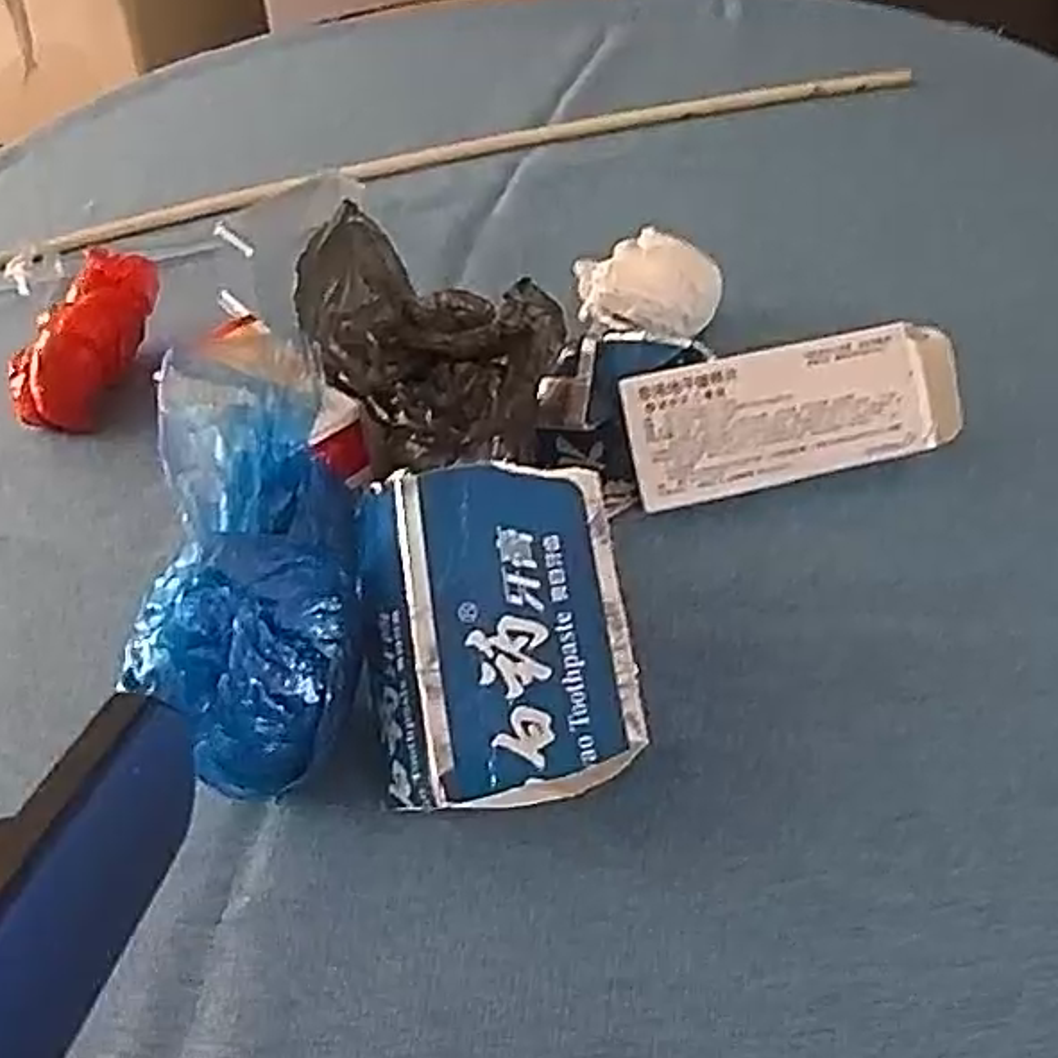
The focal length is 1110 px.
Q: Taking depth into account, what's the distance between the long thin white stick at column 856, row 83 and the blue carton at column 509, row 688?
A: 496 mm
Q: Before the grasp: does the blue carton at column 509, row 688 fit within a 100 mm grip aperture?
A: Yep
